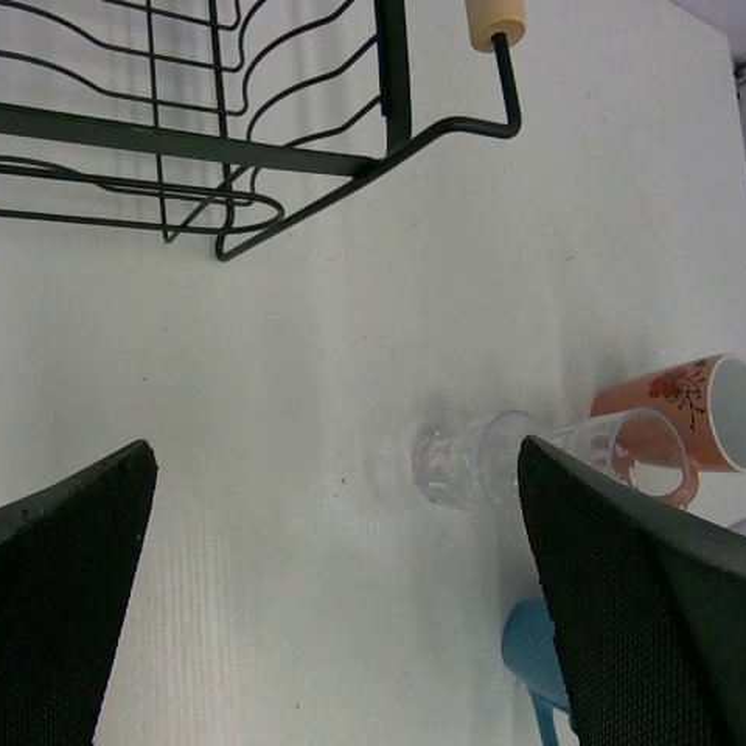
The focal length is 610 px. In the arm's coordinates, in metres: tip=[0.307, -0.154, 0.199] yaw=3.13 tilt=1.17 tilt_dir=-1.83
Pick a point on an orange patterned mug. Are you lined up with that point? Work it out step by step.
Orange patterned mug: at (735, 435)
Going straight down, the gripper lands at: (148, 484)
Gap right in the image ≈ 0.395 m
Gap up in the image ≈ 0.040 m
Image right, in the arm's axes = (cos(yaw), sin(yaw)) = (cos(3.13), sin(3.13)) = (-1.000, 0.012)
Image up, in the arm's axes = (-sin(yaw), cos(yaw)) = (-0.012, -1.000)
Move = gap right × image right + gap up × image up = 0.395 × (-1.000, 0.012) + 0.040 × (-0.012, -1.000) = (-0.395, -0.035) m
Target = tip + move = (0.307, -0.154) + (-0.395, -0.035) = (-0.088, -0.189) m
Length of the move = √((-0.395)² + (-0.035)²) = 0.397 m
Lined up (within 0.02 m)? 0.397 ≥ 0.02, so no
